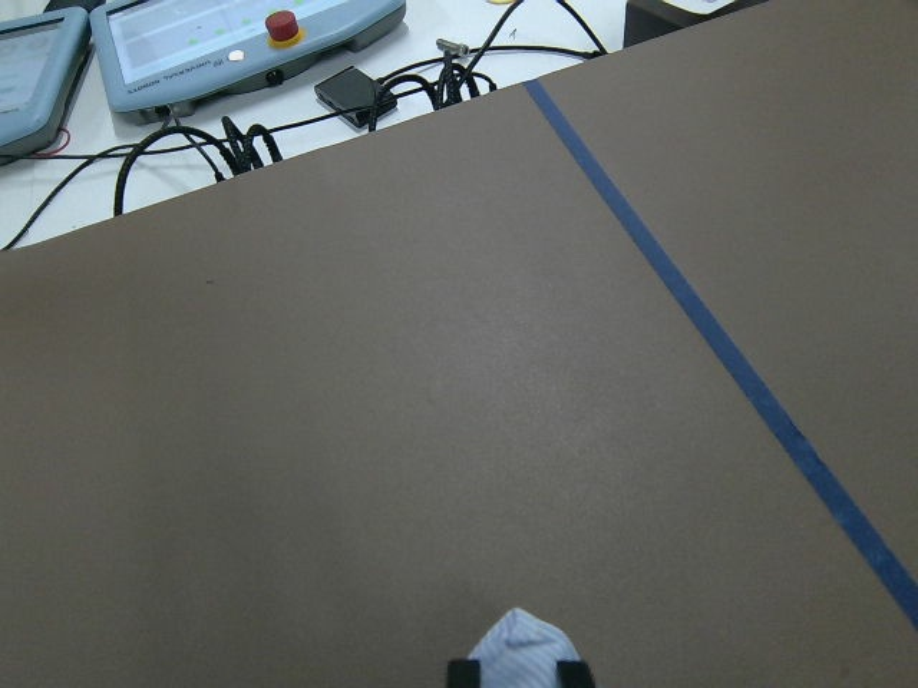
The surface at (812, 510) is 0 mm above the table.
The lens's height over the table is 251 mm.
